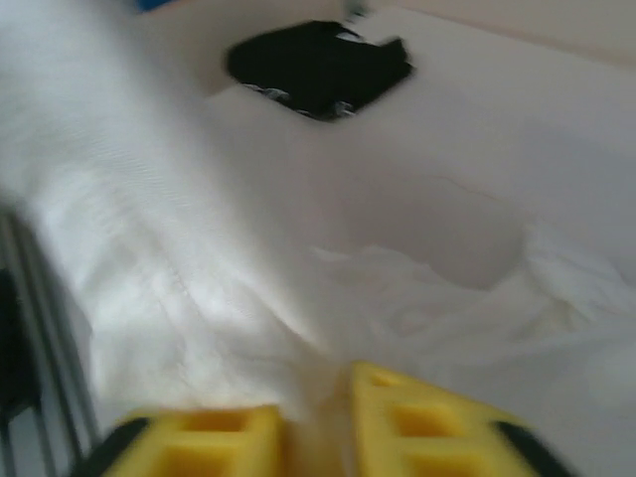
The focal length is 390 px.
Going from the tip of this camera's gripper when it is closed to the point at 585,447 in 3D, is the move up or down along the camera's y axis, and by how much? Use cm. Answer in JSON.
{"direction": "down", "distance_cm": 8.7}

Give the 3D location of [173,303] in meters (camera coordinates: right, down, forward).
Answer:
(-0.033, 0.015, 0.091)

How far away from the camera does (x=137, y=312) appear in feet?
0.303

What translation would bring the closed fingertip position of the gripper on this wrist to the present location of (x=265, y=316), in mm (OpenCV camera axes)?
(-13, -16, -5)

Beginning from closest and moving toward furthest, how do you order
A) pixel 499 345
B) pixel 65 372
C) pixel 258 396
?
pixel 258 396 → pixel 499 345 → pixel 65 372

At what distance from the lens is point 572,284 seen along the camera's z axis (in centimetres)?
26.9

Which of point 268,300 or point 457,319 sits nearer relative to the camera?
point 268,300

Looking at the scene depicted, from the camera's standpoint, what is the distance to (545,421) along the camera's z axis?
0.765 feet

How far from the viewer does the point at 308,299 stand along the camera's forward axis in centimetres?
9.4

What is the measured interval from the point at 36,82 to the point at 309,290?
86 millimetres

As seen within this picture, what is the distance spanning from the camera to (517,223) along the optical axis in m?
0.372

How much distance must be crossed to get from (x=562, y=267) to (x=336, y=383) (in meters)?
0.264

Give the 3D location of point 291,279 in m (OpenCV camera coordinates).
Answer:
(-0.006, 0.010, 0.094)

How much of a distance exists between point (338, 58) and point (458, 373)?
0.442 m

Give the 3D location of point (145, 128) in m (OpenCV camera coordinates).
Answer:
(-0.043, -0.027, 0.097)

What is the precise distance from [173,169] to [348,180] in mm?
372

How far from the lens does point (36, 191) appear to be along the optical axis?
0.325 feet

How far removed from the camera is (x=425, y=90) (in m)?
0.537

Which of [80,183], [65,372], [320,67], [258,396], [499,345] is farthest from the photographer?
[320,67]

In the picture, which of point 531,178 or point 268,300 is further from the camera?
point 531,178

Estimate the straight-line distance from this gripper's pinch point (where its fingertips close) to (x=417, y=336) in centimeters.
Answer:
19.2

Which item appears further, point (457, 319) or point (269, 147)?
point (269, 147)

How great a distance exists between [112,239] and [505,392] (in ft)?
0.801

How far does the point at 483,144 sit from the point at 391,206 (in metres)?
0.138

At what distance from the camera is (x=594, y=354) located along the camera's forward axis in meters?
0.241

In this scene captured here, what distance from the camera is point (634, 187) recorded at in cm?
36.9

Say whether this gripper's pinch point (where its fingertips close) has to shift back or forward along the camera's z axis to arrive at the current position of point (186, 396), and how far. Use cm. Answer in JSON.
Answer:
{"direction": "back", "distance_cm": 2.1}
